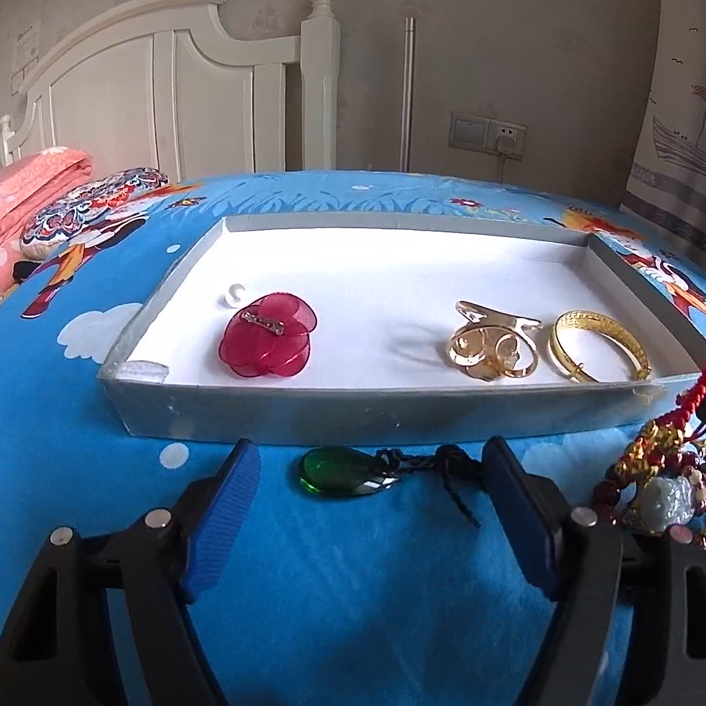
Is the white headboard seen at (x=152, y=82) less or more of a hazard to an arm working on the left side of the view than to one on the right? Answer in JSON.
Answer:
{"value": "more"}
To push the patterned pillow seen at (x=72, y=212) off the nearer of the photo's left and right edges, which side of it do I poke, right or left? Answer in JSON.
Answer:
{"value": "right"}
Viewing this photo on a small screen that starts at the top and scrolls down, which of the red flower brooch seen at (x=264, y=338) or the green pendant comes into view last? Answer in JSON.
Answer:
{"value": "the green pendant"}
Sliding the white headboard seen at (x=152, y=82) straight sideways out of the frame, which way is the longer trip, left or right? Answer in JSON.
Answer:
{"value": "right"}
